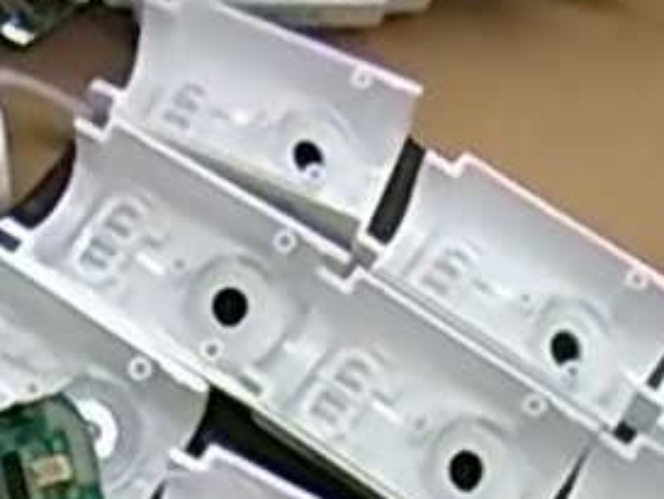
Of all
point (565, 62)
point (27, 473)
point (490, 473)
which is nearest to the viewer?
point (27, 473)

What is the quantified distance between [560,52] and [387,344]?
0.096 metres

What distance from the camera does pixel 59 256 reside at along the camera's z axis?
1.123 ft

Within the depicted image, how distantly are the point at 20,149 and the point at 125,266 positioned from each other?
3.6 centimetres

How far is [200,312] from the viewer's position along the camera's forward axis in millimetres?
338

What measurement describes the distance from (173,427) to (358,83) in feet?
0.260

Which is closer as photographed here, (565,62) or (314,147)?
(314,147)

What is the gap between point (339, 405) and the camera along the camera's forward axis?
0.338 meters

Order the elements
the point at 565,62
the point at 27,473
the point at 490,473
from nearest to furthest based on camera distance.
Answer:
1. the point at 27,473
2. the point at 490,473
3. the point at 565,62

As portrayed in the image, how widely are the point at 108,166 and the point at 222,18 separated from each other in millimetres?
40

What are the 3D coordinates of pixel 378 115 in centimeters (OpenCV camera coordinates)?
(0.9, -2.7, 36.5)

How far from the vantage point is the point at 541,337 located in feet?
1.117

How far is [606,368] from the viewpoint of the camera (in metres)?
0.348

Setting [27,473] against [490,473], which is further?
[490,473]

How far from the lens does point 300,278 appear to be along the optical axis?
33.9cm

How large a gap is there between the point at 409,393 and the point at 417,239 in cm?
3.3

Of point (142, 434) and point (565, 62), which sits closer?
point (142, 434)

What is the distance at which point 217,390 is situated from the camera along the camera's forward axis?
32.1cm

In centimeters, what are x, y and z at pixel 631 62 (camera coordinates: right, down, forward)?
(6.7, -4.2, 40.5)

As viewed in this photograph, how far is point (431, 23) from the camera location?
1.297 feet

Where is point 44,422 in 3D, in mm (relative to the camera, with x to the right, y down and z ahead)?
(-49, 29, 301)

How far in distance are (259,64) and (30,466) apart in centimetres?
10.5

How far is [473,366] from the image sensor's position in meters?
0.339
